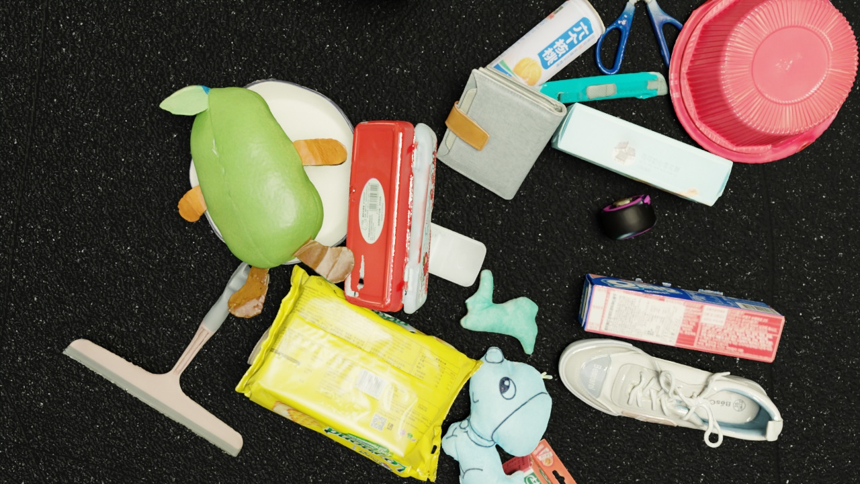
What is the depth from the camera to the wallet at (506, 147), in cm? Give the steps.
Opposite edges: (522, 83), (472, 181)
Real size parallel to the image plane ≈ 11.6 cm
Size in the image = √((522 - 472)² + (181 - 83)²) = 110 px
Focal length ≈ 620 px
Depth = focal length · real size / size in the image = 620 · 11.6 / 110 = 65.4 cm
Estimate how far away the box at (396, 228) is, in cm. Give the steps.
Opposite edges: (396, 121), (384, 311)
Real size parallel to the image plane ≈ 20.8 cm
Size in the image = √((396 - 384)² + (311 - 121)²) = 190 px
Depth = focal length · real size / size in the image = 620 · 20.8 / 190 = 67.9 cm
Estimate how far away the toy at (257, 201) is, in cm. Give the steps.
Opposite edges: (242, 87), (242, 317)
Real size parallel to the image plane ≈ 24.3 cm
Size in the image = 317 - 87 = 230 px
Depth = focal length · real size / size in the image = 620 · 24.3 / 230 = 65.5 cm
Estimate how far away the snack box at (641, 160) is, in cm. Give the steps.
Opposite edges: (561, 122), (726, 185)
Real size parallel to the image plane ≈ 18.8 cm
Size in the image = √((726 - 561)² + (185 - 122)²) = 177 px
Depth = focal length · real size / size in the image = 620 · 18.8 / 177 = 65.9 cm
